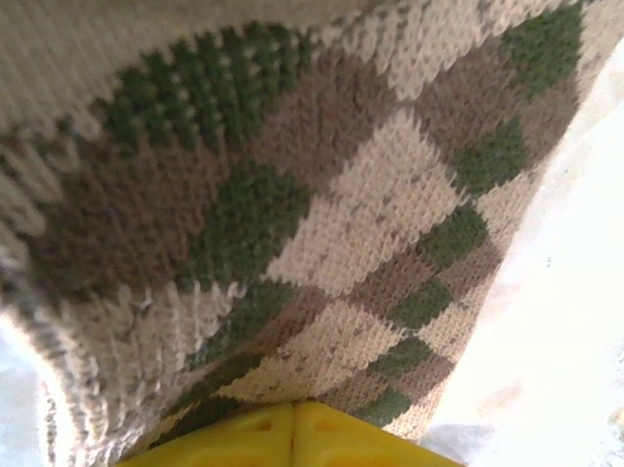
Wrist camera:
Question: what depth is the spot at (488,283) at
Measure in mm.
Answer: ~93 millimeters

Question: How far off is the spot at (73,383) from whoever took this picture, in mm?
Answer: ~59 millimeters

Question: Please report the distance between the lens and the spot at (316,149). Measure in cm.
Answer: ~5.8 centimeters

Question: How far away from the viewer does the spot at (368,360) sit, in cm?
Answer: ~8.7 centimeters

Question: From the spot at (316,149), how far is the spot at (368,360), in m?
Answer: ~0.045 meters

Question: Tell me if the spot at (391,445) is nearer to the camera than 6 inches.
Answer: yes

